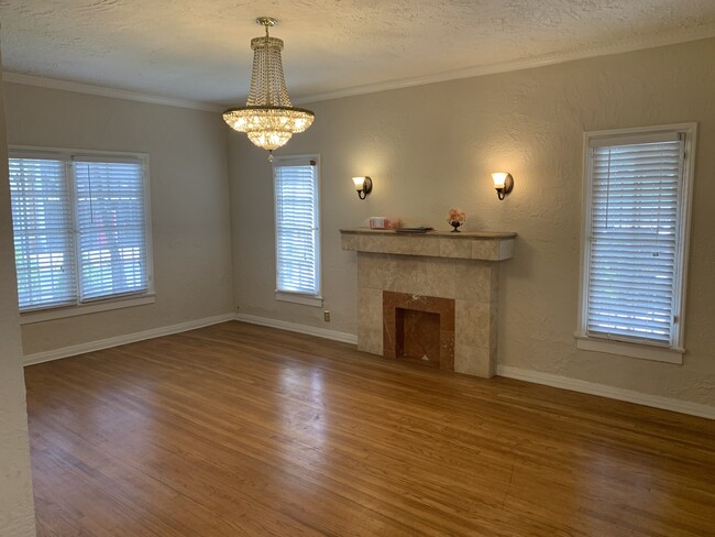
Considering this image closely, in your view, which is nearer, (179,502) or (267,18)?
(179,502)

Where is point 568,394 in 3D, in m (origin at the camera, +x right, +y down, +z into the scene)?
(1.72, 1.03, 4.46)

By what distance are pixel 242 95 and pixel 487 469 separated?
4654 mm

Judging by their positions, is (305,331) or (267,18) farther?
(305,331)

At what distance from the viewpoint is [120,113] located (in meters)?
5.88

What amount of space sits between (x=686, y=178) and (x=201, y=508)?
3.82 m

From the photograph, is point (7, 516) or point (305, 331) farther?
point (305, 331)

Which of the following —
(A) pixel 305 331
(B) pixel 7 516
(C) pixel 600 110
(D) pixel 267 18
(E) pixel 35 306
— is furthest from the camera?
(A) pixel 305 331

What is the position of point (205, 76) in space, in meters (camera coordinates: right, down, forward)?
(-1.44, -1.81, 5.14)

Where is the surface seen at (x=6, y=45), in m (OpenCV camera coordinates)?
(-2.64, -1.67, 4.09)

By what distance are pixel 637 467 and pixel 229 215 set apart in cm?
547

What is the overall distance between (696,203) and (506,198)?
1.44 m

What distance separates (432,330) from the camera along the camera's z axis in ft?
17.4

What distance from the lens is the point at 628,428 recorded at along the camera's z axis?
12.5 feet

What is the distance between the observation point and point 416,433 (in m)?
3.76

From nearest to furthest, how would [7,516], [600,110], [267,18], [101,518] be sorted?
[7,516], [101,518], [267,18], [600,110]

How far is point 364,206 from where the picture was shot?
228 inches

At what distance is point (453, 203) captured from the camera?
5.12 meters

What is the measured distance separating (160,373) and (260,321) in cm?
202

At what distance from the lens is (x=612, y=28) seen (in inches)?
147

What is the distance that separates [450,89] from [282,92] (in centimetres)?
187

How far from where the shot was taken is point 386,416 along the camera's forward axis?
404 centimetres

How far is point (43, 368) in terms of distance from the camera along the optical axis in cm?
522
